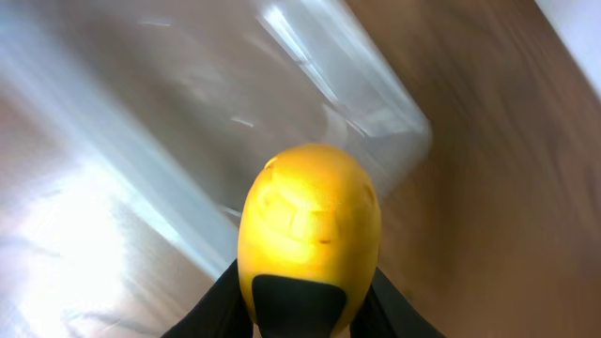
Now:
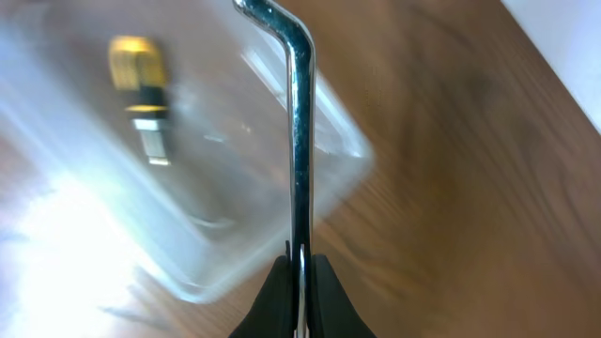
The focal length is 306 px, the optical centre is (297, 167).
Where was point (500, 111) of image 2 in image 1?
[521, 95]
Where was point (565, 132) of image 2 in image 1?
[591, 116]
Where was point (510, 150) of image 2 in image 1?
[533, 137]
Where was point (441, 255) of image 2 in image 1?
[465, 251]
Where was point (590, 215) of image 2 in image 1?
out of view
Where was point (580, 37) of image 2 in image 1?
out of view
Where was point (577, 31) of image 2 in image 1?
out of view
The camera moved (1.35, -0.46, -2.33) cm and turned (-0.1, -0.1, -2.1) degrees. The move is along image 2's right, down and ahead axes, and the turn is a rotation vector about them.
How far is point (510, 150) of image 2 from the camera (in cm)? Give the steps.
Same point in image 1: (533, 137)
Lens distortion: small
Corrected for the turn = (533, 137) rotated by (0.1, 0.1, 2.1) degrees = (535, 145)
Shift in x = 535 - 510 = 25 px
Pixels from centre = 535 - 297 = 238 px
Depth = (focal length * move right - pixels from centre * move ahead) / shift = (306 * 1.35 - 238 * (-2.33)) / 25 = (413.1 - (-554.54)) / 25 = 967.64 / 25 = 38.7 cm
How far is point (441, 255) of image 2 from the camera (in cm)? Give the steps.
Same point in image 1: (465, 251)
Lens distortion: small
Corrected for the turn = (465, 251) rotated by (0.1, 0.1, 2.1) degrees = (462, 257)
Shift in x = 462 - 441 = 21 px
Pixels from centre = 462 - 297 = 165 px
Depth = (focal length * move right - pixels from centre * move ahead) / shift = (306 * 1.35 - 165 * (-2.33)) / 21 = (413.1 - (-384.45)) / 21 = 797.55 / 21 = 38.0 cm
